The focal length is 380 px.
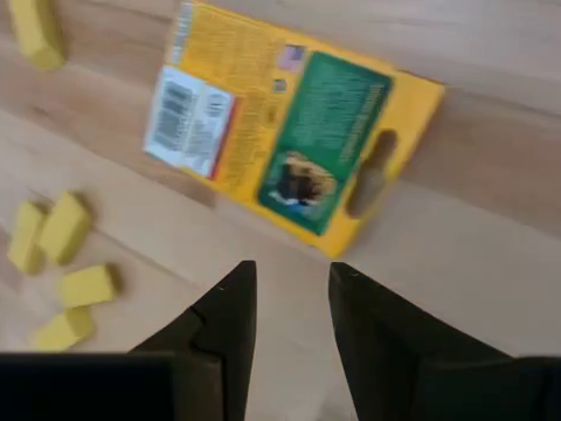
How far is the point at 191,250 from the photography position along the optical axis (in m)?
0.19

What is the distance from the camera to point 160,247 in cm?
20.1

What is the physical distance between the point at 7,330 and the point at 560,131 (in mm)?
371

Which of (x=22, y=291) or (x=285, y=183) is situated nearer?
(x=285, y=183)

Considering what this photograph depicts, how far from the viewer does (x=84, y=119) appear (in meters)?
0.21

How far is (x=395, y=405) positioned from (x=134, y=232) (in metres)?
0.18

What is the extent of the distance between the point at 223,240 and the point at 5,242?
0.654 feet

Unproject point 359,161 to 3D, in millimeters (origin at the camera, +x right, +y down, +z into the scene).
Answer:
(27, -17, 134)

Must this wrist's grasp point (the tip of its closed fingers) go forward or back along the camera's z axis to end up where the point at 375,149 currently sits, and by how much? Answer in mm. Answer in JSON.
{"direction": "forward", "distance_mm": 24}

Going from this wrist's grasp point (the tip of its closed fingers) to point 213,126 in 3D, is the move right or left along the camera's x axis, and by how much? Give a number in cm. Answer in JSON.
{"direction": "left", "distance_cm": 3.3}

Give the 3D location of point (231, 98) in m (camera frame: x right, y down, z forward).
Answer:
(-0.020, -0.046, 0.154)

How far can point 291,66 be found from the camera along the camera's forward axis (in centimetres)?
14.3

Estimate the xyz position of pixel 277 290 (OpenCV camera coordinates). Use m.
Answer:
(-0.002, 0.037, 0.175)

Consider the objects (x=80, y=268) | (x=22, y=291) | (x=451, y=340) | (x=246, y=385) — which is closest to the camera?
(x=451, y=340)

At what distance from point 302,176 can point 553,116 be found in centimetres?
8.1

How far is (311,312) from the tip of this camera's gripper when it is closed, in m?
0.07

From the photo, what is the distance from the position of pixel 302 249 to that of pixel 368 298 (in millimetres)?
86

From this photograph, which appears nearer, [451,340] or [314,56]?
[451,340]

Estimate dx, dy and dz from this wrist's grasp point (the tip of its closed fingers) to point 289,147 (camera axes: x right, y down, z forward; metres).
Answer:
(-0.001, -0.043, 0.037)

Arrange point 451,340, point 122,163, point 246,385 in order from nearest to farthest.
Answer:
point 451,340 < point 246,385 < point 122,163

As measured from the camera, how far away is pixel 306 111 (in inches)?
5.55

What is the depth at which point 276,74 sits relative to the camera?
147 millimetres

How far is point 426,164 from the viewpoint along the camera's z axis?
139 mm

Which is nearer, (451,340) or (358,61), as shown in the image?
(451,340)

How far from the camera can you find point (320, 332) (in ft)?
0.55

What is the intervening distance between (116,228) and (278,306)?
0.11m

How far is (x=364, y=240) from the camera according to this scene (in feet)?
0.50
